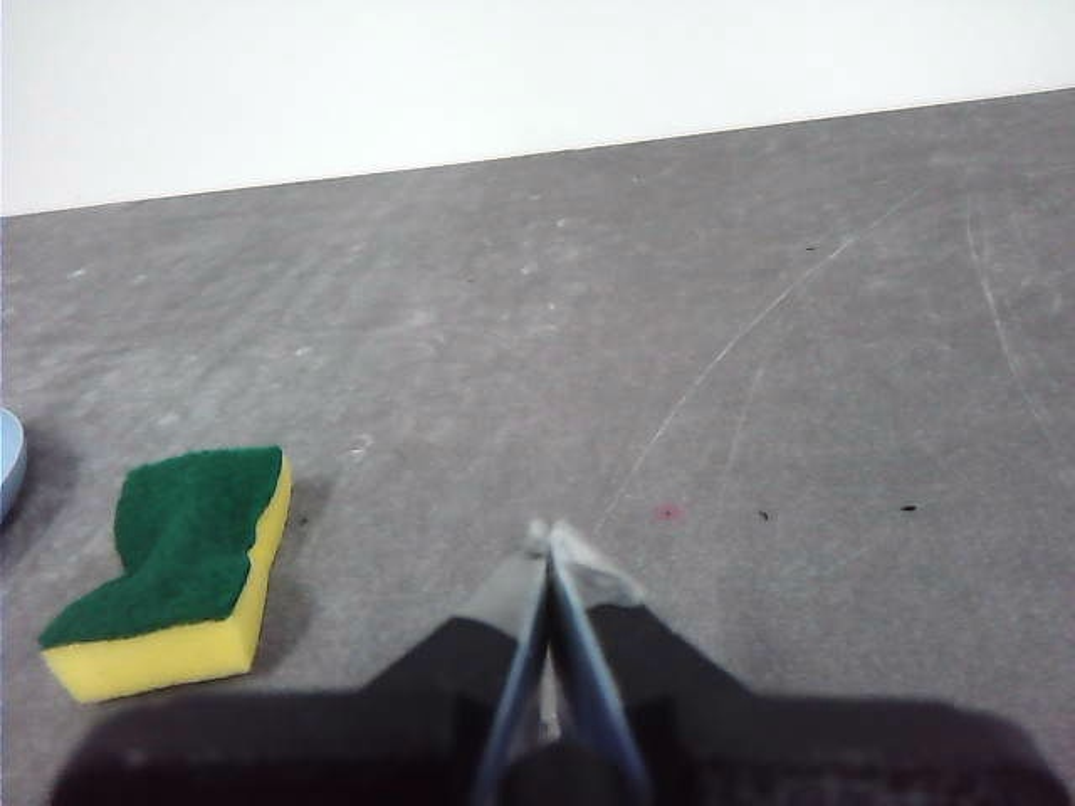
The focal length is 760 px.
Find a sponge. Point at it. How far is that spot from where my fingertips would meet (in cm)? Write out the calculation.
Where the fingertips would meet: pixel (550, 547), depth ~ 13.4 cm
Sponge: pixel (199, 516), depth ~ 29.4 cm
Forward = object depth - fingertip depth = 29.4 - 13.4 = 16.0 cm
Right of the fingertips ~ -13.6 cm
Down from the fingertips ~ 1.9 cm
Distance = sqrt(forward**2 + right**2 + down**2) = sqrt(16.0**2 + (-13.6)**2 + 1.9**2) = 21.1 cm
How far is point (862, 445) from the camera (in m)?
0.323
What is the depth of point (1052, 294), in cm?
39.9
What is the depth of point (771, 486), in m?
0.311
